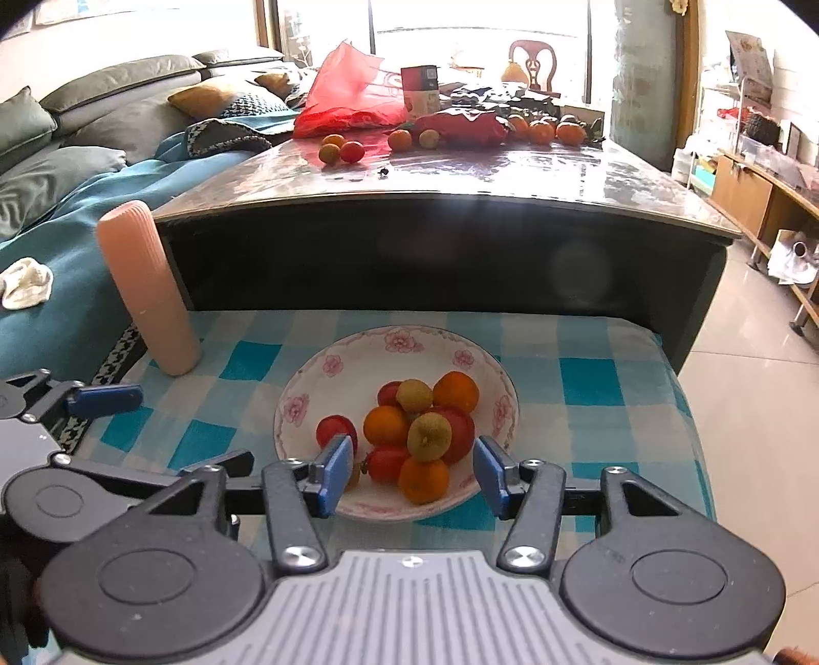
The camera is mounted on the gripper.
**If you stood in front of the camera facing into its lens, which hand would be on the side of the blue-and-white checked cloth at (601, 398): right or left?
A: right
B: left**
B

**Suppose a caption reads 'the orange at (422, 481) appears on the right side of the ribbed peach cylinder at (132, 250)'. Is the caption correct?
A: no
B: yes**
B

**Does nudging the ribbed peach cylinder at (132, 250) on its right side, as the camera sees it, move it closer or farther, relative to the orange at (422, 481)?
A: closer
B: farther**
B

